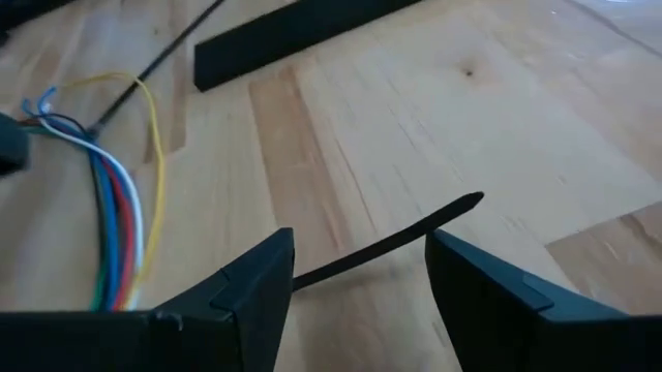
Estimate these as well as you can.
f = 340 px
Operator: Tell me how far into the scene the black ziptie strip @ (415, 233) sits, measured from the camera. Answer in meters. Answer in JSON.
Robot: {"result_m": 0.125}
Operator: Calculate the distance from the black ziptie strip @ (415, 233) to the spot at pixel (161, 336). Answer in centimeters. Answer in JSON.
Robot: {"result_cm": 10.3}
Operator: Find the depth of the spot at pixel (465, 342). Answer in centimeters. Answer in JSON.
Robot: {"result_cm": 8.0}
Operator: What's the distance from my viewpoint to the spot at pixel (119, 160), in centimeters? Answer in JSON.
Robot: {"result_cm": 20.6}
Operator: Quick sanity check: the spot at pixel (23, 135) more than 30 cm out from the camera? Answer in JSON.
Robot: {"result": false}
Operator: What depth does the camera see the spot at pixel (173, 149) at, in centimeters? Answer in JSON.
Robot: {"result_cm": 19.7}
